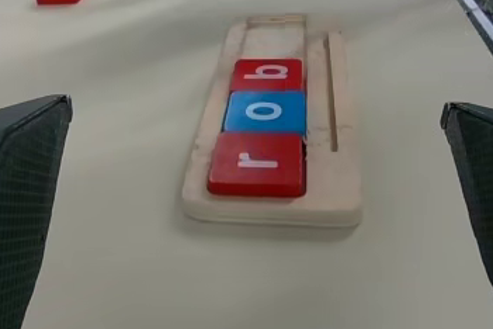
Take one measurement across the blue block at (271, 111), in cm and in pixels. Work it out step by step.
Actual span ≈ 3.1 cm
Edge pixels: (227, 109), (304, 114)
Span in the image = √((304 - 227)² + (114 - 109)²) = 77 px
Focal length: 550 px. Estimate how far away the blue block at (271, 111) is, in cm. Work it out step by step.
Distance = focal length · actual span / span in the image = 550 · 3.1 / 77 = 22.1 cm
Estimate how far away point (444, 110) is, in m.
0.104
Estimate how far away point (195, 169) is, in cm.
20.2
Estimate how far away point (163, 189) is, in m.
0.206
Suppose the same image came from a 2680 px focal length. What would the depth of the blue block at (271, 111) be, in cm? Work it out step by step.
Distance = focal length · actual span / span in the image = 2680 · 3.1 / 77 = 107.9 cm
